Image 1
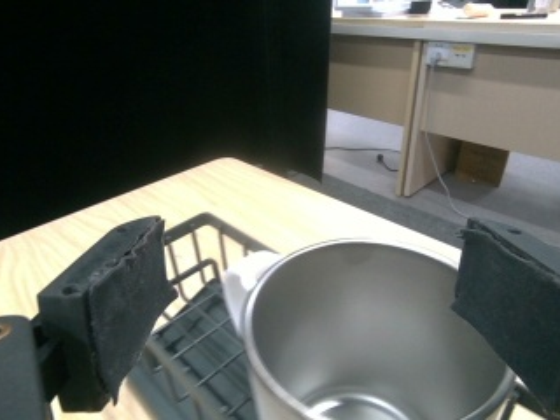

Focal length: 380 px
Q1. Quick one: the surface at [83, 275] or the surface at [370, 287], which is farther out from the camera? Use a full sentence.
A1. Looking at the surface at [370, 287] and the surface at [83, 275], the one further back is the surface at [370, 287].

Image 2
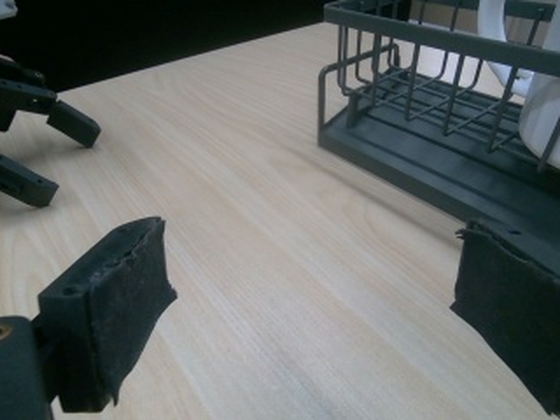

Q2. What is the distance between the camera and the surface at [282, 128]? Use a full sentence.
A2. The camera sees the surface at [282, 128] at a depth of 33.6 centimetres.

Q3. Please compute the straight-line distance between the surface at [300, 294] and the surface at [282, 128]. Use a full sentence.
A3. The real-world distance between the surface at [300, 294] and the surface at [282, 128] is approximately 18.0 centimetres.

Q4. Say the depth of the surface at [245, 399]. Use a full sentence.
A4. From where the picture was taken, the surface at [245, 399] is about 15.9 centimetres away.

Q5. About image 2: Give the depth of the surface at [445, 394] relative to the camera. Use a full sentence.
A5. The surface at [445, 394] has a depth from the camera of 15.8 centimetres.

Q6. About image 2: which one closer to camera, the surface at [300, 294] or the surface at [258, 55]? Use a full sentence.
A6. Of the surface at [300, 294] and the surface at [258, 55], nearest the camera position is the surface at [300, 294].

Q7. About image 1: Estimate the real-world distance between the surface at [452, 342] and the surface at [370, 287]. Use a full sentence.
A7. The straight-line distance between the surface at [452, 342] and the surface at [370, 287] is 3.8 centimetres.

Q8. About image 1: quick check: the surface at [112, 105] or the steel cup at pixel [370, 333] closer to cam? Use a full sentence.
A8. For the surface at [112, 105] versus the steel cup at pixel [370, 333], closer to the camera is the steel cup at pixel [370, 333].

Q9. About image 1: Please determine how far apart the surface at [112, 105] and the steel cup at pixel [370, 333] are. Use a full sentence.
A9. In the real scene, the surface at [112, 105] and the steel cup at pixel [370, 333] are separated by 106.7 centimetres, point to point.

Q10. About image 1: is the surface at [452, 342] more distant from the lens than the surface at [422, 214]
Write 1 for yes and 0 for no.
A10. 0

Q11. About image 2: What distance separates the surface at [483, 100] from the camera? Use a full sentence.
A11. Relative to the camera, the surface at [483, 100] sits at a depth of 26.6 centimetres.

